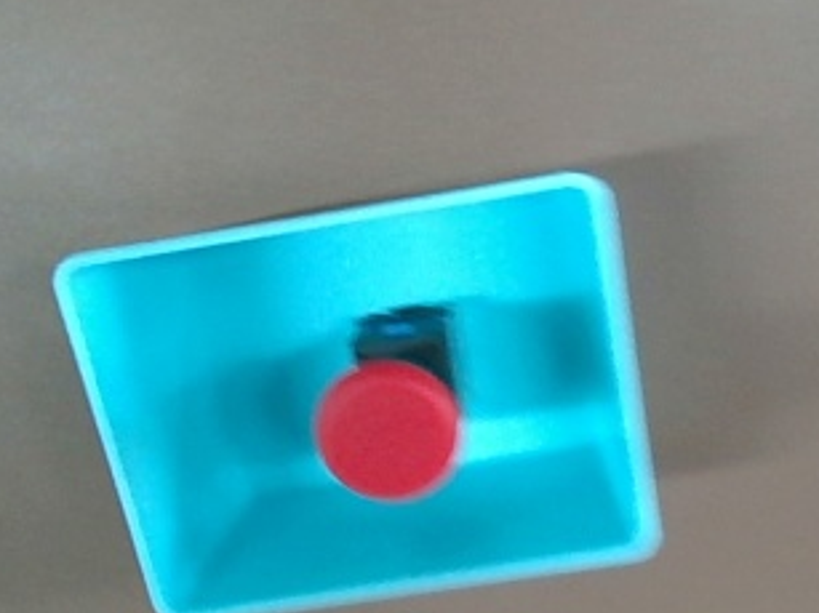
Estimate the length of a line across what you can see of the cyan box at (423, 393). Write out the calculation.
Physical span ≈ 14.4 cm
Edge pixels: (101, 442), (637, 362)
Apparent span = sqrt((637 - 101)^2 + (442 - 362)^2) = 542 px
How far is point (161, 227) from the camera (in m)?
0.327
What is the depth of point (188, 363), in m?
0.322
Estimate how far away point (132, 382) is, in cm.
28.6
